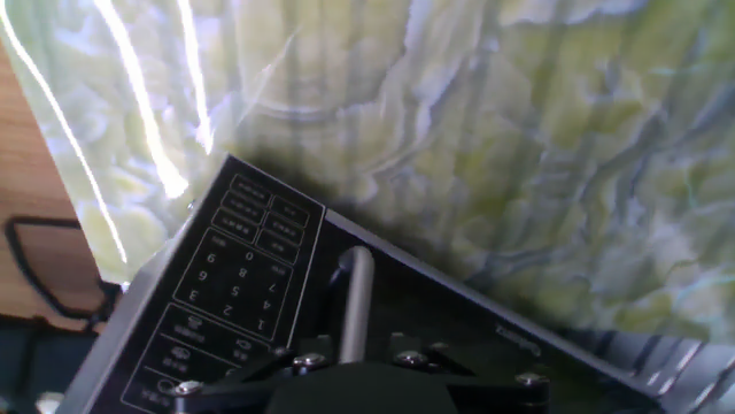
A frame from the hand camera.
the spot at (681,357) or the spot at (256,109) farther away - the spot at (681,357)
the spot at (554,262) z distance from camera - 17 inches
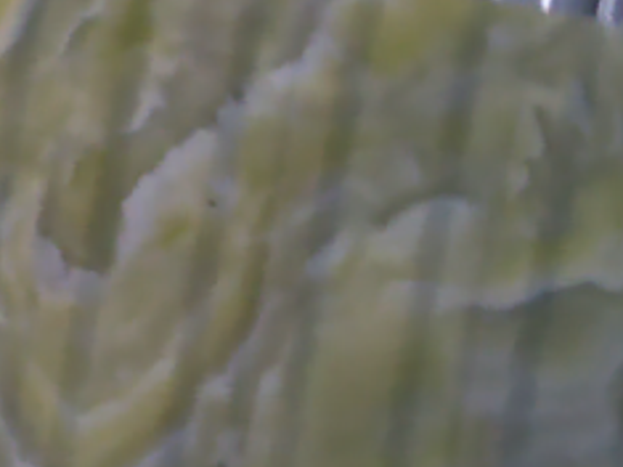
the spot at (290,335) z distance from camera - 17 inches
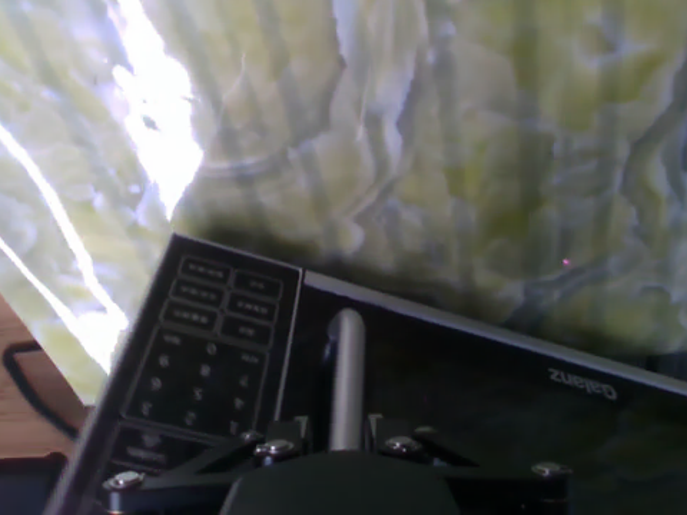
the spot at (344,62) z distance from camera - 13 inches
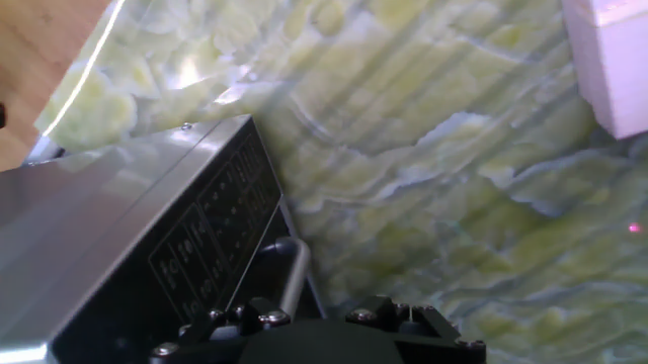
the spot at (211,134) z distance from camera - 14 inches
